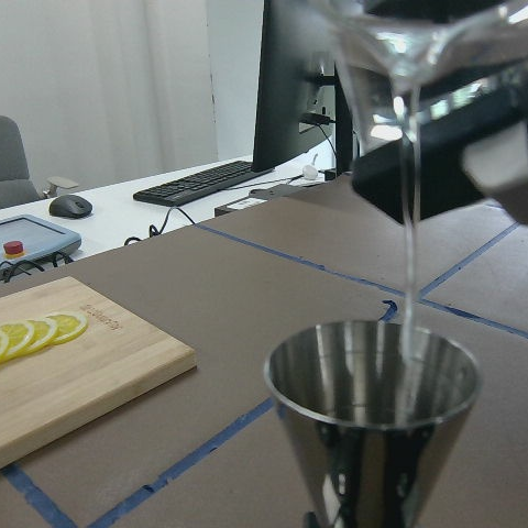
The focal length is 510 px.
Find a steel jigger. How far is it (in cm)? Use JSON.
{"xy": [372, 415], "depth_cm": 18.7}
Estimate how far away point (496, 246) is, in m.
0.729
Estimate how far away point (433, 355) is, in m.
0.175
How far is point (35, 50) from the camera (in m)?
2.302
